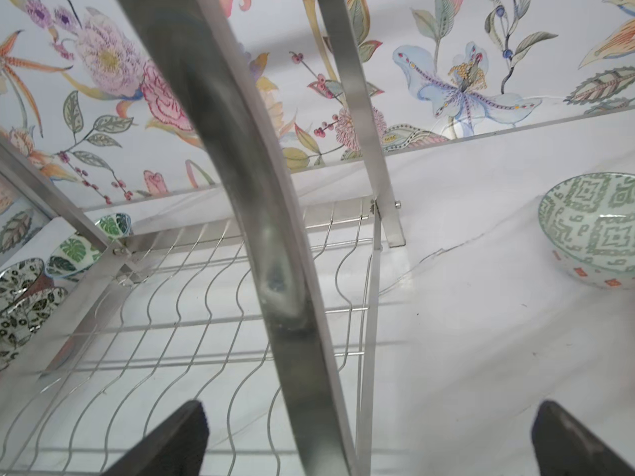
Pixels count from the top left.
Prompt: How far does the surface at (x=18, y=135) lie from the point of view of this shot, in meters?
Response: Approximately 0.746 meters.

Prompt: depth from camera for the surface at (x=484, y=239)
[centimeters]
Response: Approximately 35.3 centimeters.

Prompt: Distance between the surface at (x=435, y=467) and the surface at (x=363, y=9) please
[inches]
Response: Approximately 20.6 inches.

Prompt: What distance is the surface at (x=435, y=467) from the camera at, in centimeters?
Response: Approximately 23.5 centimeters.

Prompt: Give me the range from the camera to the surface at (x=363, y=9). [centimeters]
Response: Approximately 47.4 centimeters.

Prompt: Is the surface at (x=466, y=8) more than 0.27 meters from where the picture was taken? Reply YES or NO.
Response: YES.

